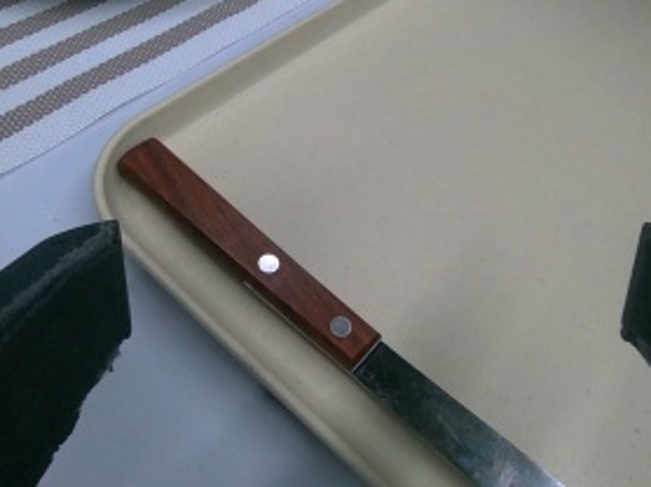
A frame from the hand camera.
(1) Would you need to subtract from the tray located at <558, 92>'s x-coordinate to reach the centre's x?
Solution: yes
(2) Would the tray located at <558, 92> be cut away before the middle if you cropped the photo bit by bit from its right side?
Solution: yes
